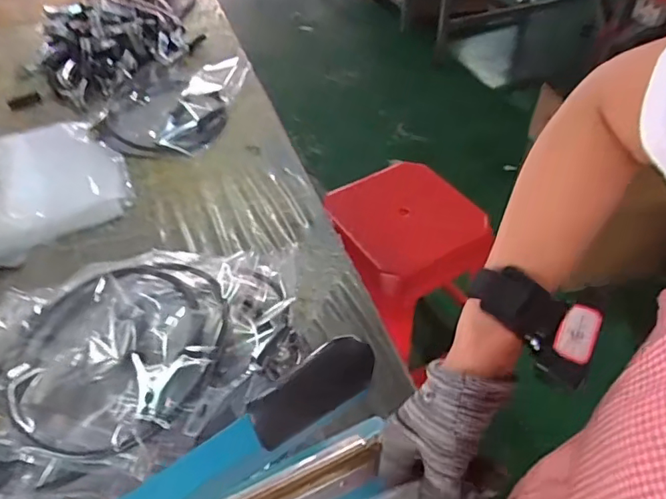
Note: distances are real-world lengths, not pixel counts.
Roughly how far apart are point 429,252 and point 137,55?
29.20 inches

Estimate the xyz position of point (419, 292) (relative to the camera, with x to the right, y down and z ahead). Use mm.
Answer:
(175, 87, 1062)

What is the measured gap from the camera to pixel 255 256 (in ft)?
2.358

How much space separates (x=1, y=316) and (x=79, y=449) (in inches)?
9.82

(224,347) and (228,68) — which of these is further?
(228,68)

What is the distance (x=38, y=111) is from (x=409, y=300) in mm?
840

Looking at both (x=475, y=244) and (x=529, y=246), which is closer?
(x=529, y=246)

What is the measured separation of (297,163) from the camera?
0.941 m

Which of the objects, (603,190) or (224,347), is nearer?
(603,190)

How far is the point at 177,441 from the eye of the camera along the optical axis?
0.525m

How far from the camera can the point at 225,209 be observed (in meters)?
0.837

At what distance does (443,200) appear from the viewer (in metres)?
1.163

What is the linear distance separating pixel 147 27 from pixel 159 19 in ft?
0.240

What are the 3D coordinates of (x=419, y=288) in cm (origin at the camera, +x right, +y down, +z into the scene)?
(17.4, 7.9, 105.8)

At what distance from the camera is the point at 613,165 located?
347 mm

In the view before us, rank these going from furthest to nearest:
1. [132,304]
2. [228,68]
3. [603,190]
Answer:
[228,68] → [132,304] → [603,190]

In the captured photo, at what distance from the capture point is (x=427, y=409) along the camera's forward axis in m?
0.346

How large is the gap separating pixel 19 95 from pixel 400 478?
44.33 inches

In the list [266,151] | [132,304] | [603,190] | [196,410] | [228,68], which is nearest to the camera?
[603,190]

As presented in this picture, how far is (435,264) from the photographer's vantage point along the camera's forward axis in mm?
1069

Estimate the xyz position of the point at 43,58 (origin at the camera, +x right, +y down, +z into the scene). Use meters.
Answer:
(-0.635, -0.419, 1.157)

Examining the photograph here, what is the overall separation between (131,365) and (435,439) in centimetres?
36.8

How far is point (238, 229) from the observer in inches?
31.56
